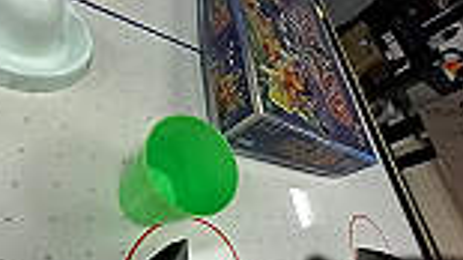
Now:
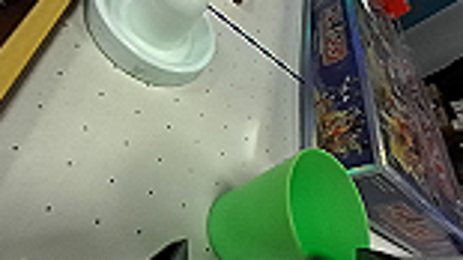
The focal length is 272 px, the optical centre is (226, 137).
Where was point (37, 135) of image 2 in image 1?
out of view
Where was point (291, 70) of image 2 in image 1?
[188, 44]
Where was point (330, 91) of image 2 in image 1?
[220, 57]
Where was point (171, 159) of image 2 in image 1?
[72, 153]
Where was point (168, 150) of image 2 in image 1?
[67, 146]
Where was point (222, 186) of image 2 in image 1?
[127, 165]
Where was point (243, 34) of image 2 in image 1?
[131, 22]
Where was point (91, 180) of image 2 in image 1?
out of view
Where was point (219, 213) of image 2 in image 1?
[122, 186]
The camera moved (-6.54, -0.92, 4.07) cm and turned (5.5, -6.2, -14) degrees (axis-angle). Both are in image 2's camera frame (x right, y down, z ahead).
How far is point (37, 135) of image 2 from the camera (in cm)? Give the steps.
In image 1: out of view, so can't triangulate
Estimated depth ~ 14.8 cm
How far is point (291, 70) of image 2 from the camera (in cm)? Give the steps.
In image 1: (188, 44)
Lens distortion: small
Without the rotation = (188, 44) rotated by (-5.5, 6.2, 14) degrees = (238, 70)
Parallax in x = 238 - 291 = -53 px
Pixels from centre = 238 - 226 = 12 px
Depth = (focal length * move right - pixels from centre * move ahead) / parallax = (272 * (-6.54) - 12 * 4.07) / (-53) = (-1778.88 - 48.84) / (-53) = -1827.72 / (-53) = 34.5 cm
